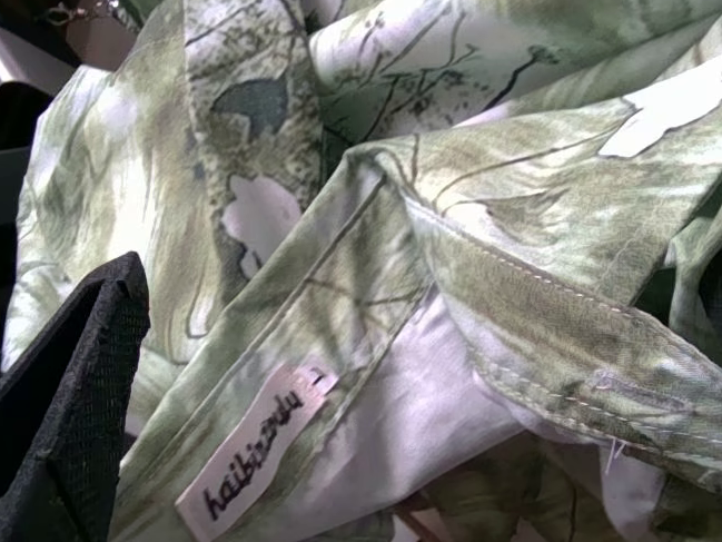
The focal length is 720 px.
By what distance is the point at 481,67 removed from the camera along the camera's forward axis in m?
0.195

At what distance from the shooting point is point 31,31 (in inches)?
17.84

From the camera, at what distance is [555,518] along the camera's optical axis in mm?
257

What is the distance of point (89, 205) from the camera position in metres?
0.262

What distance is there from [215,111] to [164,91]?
1.95 inches

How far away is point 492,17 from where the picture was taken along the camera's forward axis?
0.185 metres

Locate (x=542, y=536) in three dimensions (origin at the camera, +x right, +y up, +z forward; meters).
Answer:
(0.068, -0.100, 0.264)

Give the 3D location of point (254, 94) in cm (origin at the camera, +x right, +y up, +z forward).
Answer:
(-3.2, 5.3, 21.8)

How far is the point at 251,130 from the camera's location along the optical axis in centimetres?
21.3

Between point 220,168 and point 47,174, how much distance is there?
4.65 inches

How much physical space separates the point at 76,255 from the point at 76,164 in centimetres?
4.4

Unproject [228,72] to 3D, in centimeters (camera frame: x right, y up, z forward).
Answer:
(-4.0, 5.9, 22.0)

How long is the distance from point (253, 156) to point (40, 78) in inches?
11.43

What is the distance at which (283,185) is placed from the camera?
8.22 inches

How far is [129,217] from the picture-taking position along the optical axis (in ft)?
0.781

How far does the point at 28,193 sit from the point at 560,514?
24.4cm

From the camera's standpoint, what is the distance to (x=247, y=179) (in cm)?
20.6
